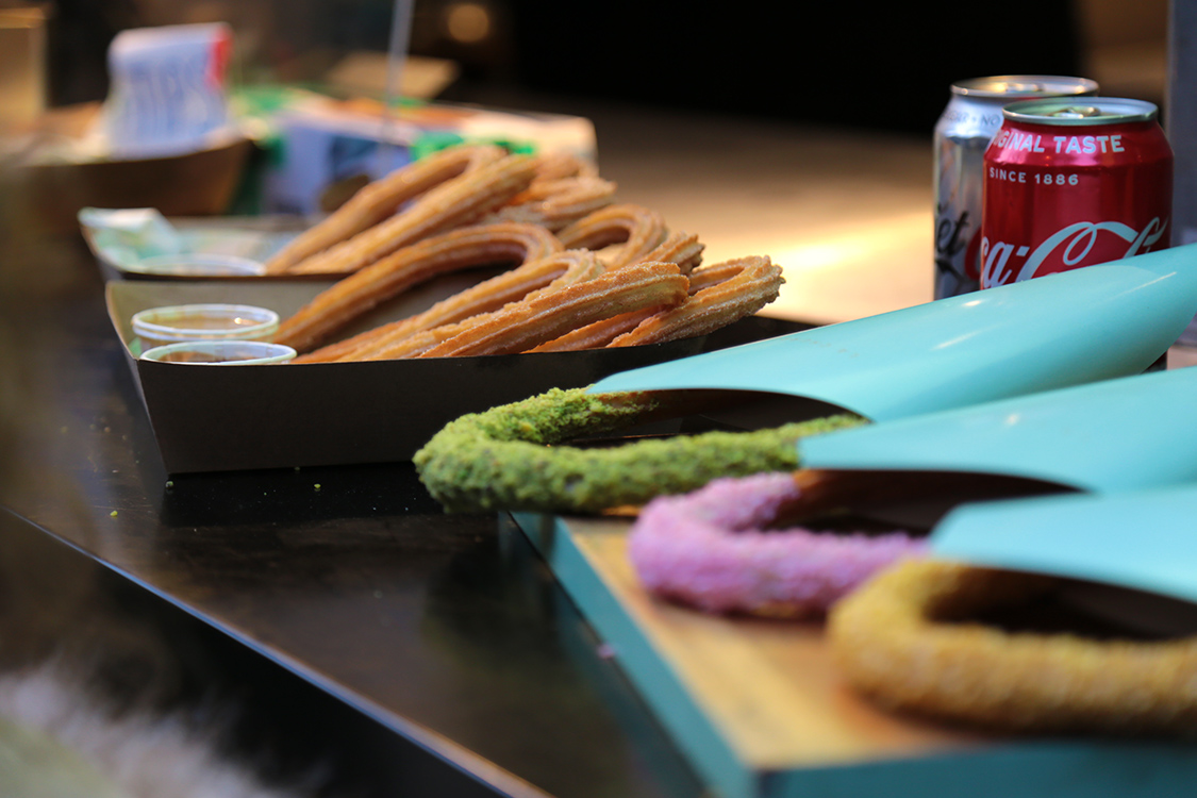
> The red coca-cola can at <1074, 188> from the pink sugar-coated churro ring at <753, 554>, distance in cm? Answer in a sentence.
The Euclidean distance from the red coca-cola can at <1074, 188> to the pink sugar-coated churro ring at <753, 554> measures 22.7 cm.
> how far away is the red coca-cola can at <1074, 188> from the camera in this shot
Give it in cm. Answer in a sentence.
In camera coordinates, the red coca-cola can at <1074, 188> has a depth of 57.8 cm.
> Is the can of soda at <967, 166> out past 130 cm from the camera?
Nope
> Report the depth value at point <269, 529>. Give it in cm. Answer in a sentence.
Measured from the camera, point <269, 529> is 53.0 cm away.
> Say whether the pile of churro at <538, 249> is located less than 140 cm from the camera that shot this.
Yep
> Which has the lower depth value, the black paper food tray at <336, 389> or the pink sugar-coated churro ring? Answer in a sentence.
Of the black paper food tray at <336, 389> and the pink sugar-coated churro ring, the camera is closer to the pink sugar-coated churro ring.
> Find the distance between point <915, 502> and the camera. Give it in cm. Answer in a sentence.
The depth of point <915, 502> is 45.3 cm.
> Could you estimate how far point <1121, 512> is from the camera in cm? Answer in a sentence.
Measured from the camera, point <1121, 512> is 39.5 cm away.
